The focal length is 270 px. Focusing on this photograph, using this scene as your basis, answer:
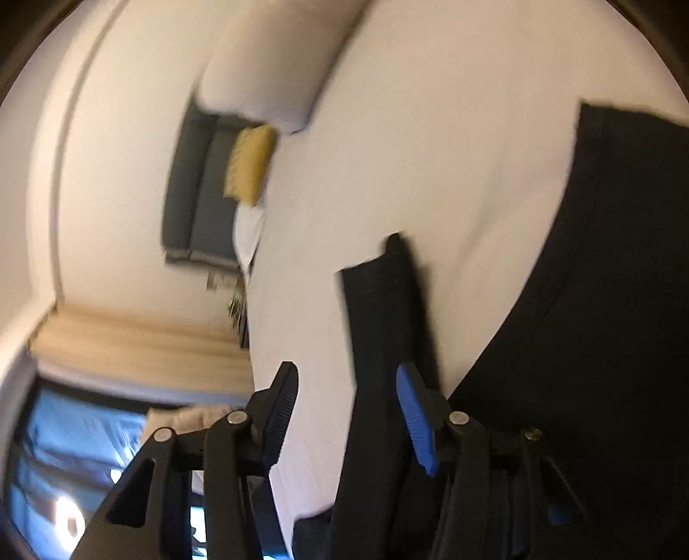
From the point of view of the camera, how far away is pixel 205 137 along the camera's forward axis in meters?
1.189

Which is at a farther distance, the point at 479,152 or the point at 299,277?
the point at 299,277

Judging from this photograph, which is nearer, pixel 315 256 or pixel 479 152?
pixel 479 152

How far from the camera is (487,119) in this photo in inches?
4.78

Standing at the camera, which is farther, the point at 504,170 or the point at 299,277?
the point at 299,277

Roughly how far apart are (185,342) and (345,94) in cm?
188.7

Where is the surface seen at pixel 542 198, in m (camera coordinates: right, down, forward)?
(0.089, -0.045, 0.091)

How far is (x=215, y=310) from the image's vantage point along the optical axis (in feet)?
6.609

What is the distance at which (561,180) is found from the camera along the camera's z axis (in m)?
0.080

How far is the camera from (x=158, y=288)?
174.4cm

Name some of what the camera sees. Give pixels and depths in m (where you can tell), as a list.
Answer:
- narrow dark pant leg [379,310]
- yellow cushion [249,163]: 0.997 m
- pillow [267,64]

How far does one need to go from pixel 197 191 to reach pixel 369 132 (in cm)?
150.1

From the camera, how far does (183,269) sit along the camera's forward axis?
5.778ft

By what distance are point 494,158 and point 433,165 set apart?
0.057 m

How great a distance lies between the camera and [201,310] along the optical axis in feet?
6.465

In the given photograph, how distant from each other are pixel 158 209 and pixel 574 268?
2.124 meters

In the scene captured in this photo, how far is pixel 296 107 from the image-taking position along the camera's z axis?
23.80 inches

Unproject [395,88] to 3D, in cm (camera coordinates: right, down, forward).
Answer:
(5.7, -24.5, 23.6)
